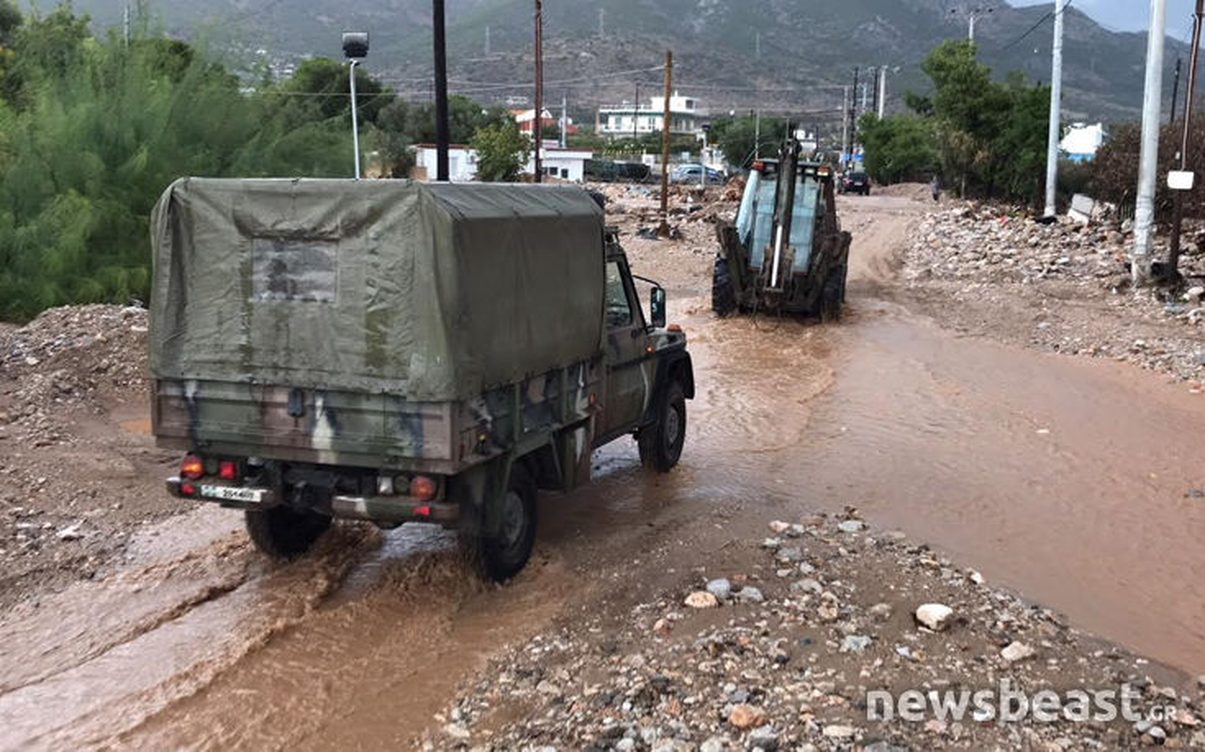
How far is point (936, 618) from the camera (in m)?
5.922
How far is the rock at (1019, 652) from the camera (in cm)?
554.3
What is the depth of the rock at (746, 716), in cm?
483.6
